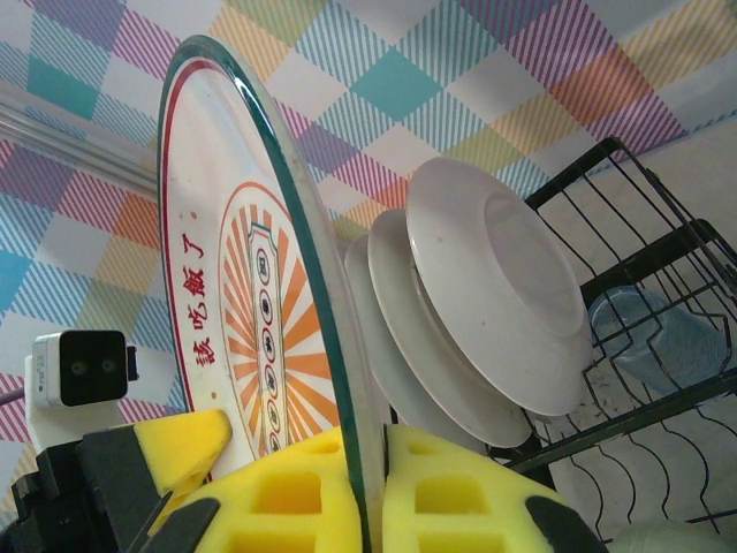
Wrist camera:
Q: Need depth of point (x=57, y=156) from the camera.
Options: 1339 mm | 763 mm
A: 763 mm
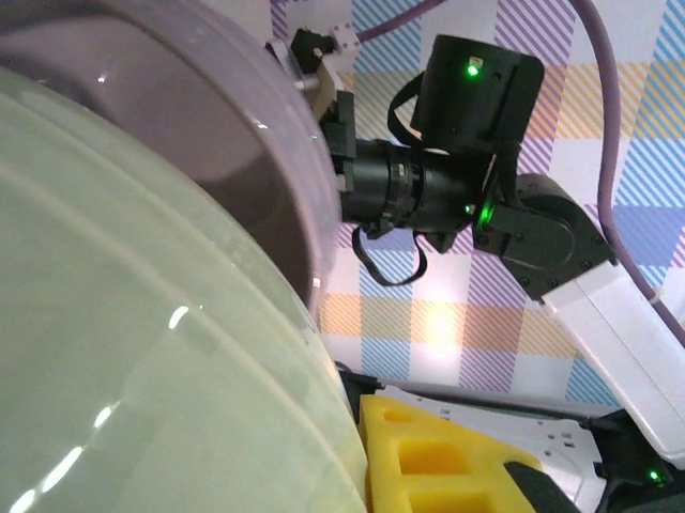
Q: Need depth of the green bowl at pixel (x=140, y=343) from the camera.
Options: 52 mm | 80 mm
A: 52 mm
